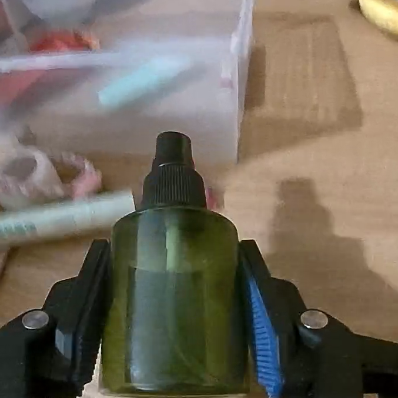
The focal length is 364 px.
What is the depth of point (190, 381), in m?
0.072
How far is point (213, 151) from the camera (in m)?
0.199
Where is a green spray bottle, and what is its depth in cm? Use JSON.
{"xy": [174, 295], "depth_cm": 8.6}
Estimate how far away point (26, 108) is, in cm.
20.7
